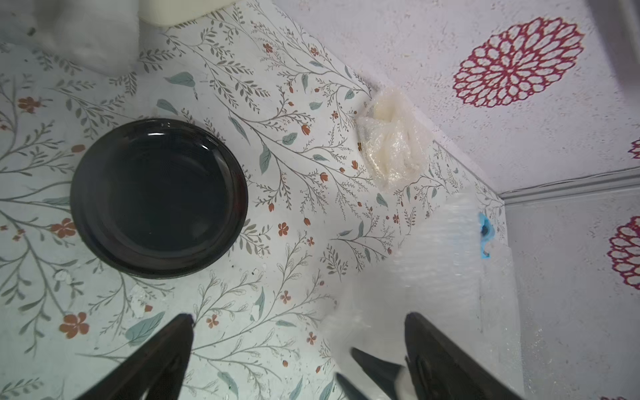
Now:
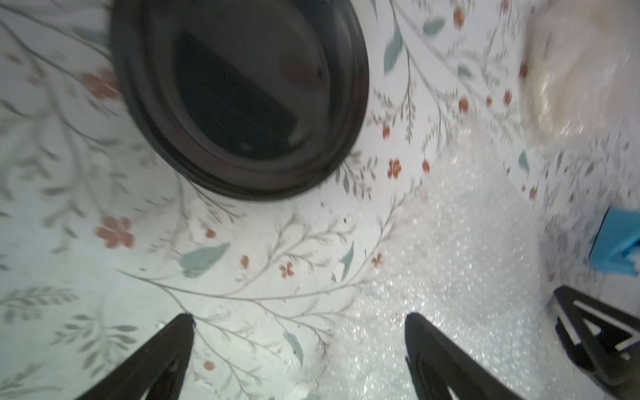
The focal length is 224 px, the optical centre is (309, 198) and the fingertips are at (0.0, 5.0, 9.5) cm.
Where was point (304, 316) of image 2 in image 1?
[233, 354]
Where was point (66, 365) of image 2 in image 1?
out of view
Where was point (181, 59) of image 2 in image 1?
[116, 201]
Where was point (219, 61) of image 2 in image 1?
[141, 197]
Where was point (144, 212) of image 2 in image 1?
[96, 305]
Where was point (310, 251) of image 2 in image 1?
[229, 302]
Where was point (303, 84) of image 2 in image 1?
[199, 196]
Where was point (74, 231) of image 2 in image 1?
[42, 332]
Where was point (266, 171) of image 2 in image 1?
[184, 255]
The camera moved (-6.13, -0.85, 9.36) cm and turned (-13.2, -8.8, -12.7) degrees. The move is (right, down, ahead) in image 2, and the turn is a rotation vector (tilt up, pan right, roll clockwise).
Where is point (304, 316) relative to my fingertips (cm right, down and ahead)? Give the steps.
Match in image 1: (233, 354)
Lens distortion: small
Without the rotation = (233, 354) rotated by (13.2, 8.8, 12.7) degrees = (254, 269)
Parallax in x = 254 − 304 = -50 px
Pixels from centre = 254 − 309 = -55 px
Depth = (focal length × move right − pixels from centre × move ahead) / parallax = (224 × (-6.13) − (-55) × 9.36) / (-50) = (-1373.12 − (-514.8)) / (-50) = -858.32 / (-50) = 17.2 cm
Right of the camera ≈ -0.4 cm
Down from the camera ≈ 8.5 cm
From the fingertips = (right, down, depth) − fingertips = (-0.4, 8.5, 17.2) − (0.0, 5.0, 9.5) = (-0.4, 3.5, 7.7) cm
Would closing now pinch that exact spot? no
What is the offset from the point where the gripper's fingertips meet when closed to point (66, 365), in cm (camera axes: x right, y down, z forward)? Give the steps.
Match in image 1: out of view, so can't triangulate
Depth by eye ≈ 12.3 cm
Right of the camera ≈ -13.4 cm
Down from the camera ≈ 8.7 cm
From the fingertips = (right, down, depth) − fingertips = (-13.4, 8.7, 12.3) − (0.0, 5.0, 9.5) = (-13.4, 3.7, 2.8) cm
Would closing now pinch that exact spot? no
